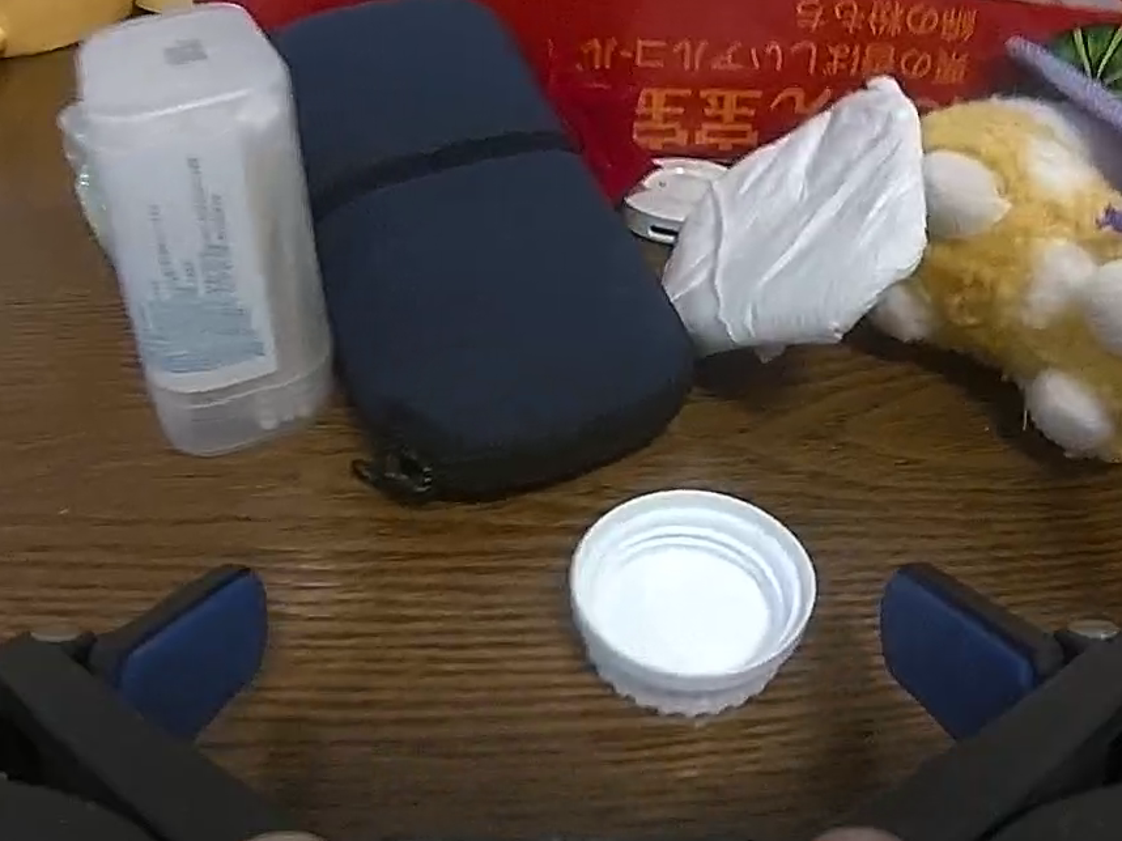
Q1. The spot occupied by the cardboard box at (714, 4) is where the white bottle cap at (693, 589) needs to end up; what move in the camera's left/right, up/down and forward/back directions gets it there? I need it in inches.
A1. right by 0.8 inches; up by 5.5 inches; forward by 4.4 inches

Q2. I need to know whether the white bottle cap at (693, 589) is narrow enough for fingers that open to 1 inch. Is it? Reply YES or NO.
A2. NO

